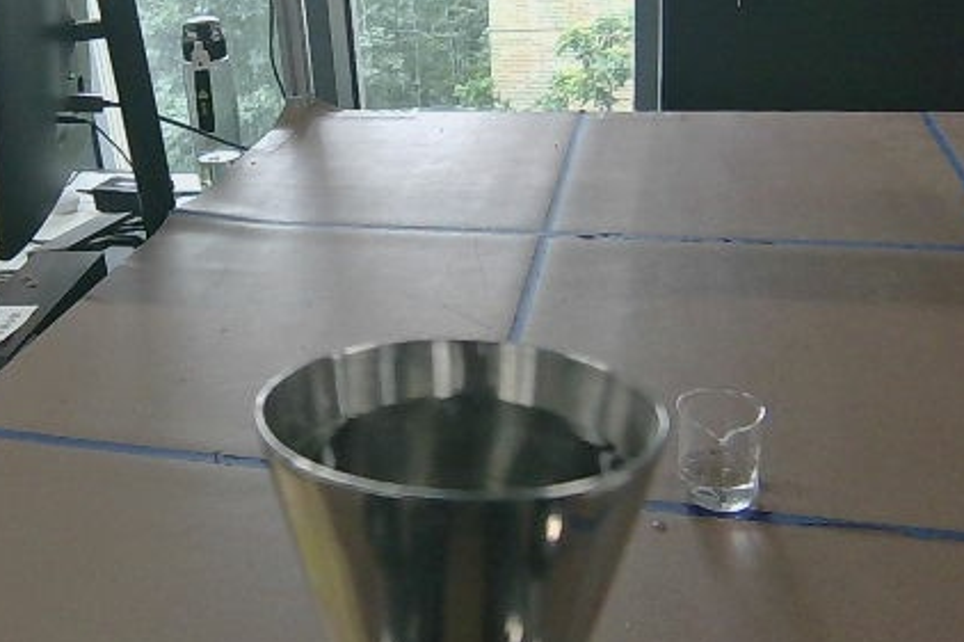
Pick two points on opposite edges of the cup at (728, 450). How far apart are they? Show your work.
True size: about 4.8 cm
Opposite edges: (677, 450), (759, 450)
Apparent size = 759 - 677 = 82 px
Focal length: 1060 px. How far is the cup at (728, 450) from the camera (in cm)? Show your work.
Depth = focal length * true size / apparent size = 1060 * 4.8 / 82 = 62.0 cm
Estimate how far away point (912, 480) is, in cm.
63.9
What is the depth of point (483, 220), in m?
1.065
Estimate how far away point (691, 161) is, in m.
1.177
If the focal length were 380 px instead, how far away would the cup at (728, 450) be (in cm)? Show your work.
Depth = focal length * true size / apparent size = 380 * 4.8 / 82 = 22.2 cm
